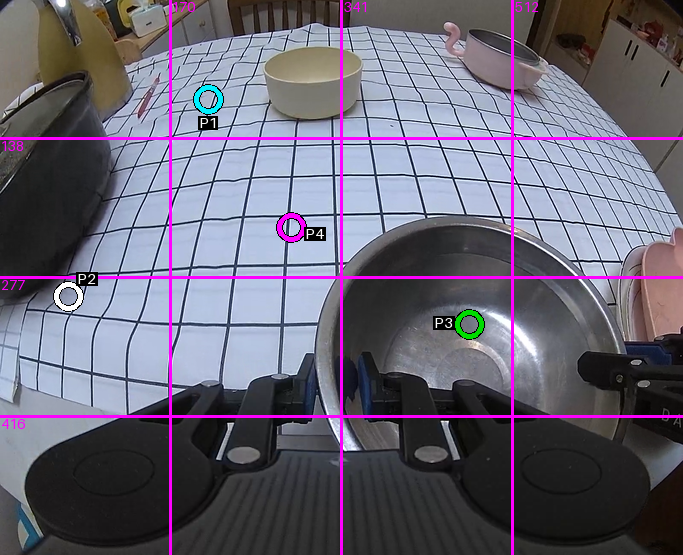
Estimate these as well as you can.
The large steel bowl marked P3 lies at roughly 0.194 meters from the camera.
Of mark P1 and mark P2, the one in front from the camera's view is mark P2.
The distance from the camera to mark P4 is 0.245 meters.
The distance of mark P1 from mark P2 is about 0.291 meters.
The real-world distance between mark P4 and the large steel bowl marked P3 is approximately 0.149 meters.
